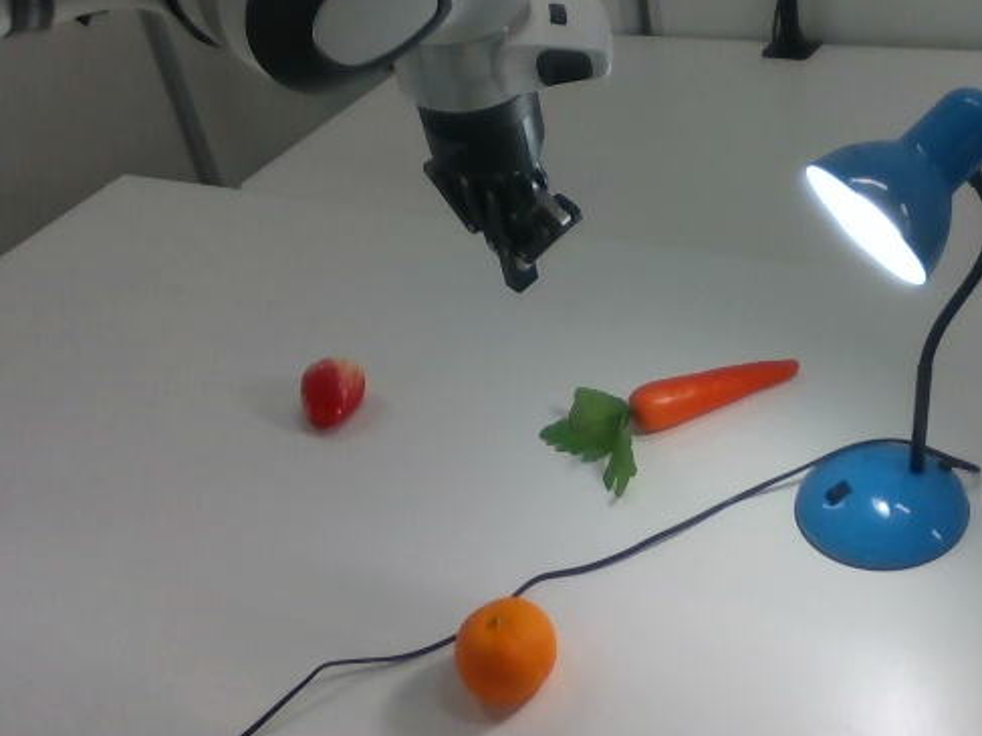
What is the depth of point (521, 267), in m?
0.845
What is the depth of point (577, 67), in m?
0.711
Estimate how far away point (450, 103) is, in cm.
71.0
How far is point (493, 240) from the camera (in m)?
0.837
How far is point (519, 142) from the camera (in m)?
0.750
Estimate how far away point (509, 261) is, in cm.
84.2
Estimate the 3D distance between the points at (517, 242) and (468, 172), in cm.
8.5
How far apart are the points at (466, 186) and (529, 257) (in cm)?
6.3
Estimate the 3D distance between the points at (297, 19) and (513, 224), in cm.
25.4
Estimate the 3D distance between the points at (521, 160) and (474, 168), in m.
0.029
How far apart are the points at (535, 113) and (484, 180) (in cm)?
6.5
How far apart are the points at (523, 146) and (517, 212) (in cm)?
5.6
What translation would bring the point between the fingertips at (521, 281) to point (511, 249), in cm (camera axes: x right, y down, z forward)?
-0.2, -2.1, -4.7
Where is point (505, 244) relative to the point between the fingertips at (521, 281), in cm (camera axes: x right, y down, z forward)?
-0.6, -2.4, -4.5
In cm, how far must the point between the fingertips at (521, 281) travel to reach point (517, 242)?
5.3
